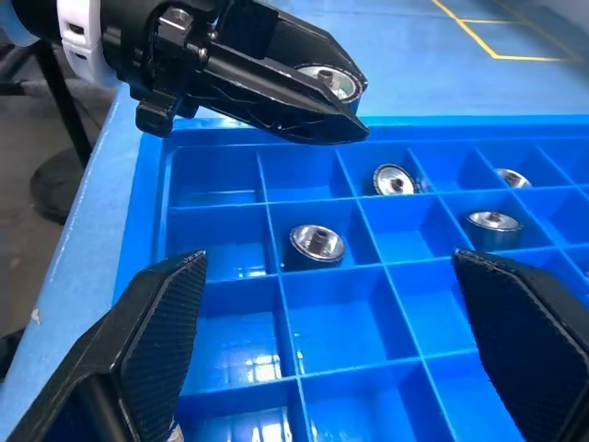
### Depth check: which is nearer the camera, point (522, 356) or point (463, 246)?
Should be point (522, 356).

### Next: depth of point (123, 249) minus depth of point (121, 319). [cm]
Point (123, 249) is 10.1 cm farther back.

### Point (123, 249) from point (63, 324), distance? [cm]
It comes to 8.1 cm.

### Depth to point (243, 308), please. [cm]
Roughly 20.0 cm from the viewpoint.

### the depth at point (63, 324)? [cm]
About 20.7 cm from the camera.

